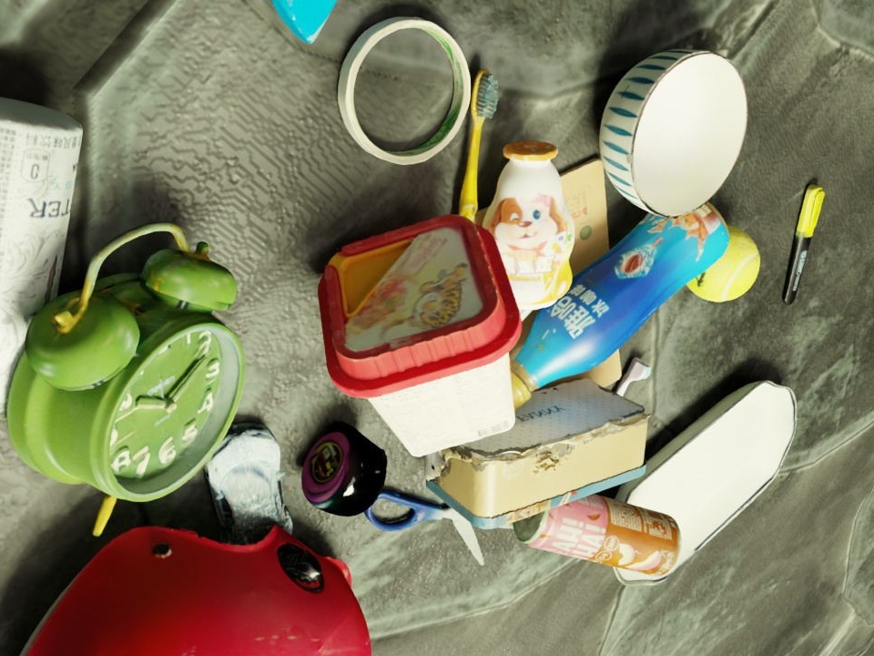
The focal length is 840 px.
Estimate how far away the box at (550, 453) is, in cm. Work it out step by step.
Opposite edges: (431, 491), (647, 414)
Physical span ≈ 17.7 cm
Apparent span = sqrt((647 - 431)^2 + (491 - 414)^2) = 229 px
Depth = focal length * physical span / apparent span = 840 * 17.7 / 229 = 64.9 cm
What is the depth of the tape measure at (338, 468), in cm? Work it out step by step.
Opposite edges: (344, 422), (344, 516)
Physical span ≈ 6.5 cm
Apparent span = 516 - 422 = 94 px
Depth = focal length * physical span / apparent span = 840 * 6.5 / 94 = 58.1 cm
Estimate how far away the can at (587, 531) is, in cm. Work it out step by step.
Opposite edges: (515, 523), (676, 561)
Physical span ≈ 14.6 cm
Apparent span = sqrt((676 - 515)^2 + (561 - 523)^2) = 165 px
Depth = focal length * physical span / apparent span = 840 * 14.6 / 165 = 74.3 cm
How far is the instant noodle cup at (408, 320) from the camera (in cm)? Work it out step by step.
Opposite edges: (421, 221), (421, 456)
Physical span ≈ 15.0 cm
Apparent span = 456 - 221 = 235 px
Depth = focal length * physical span / apparent span = 840 * 15.0 / 235 = 53.6 cm
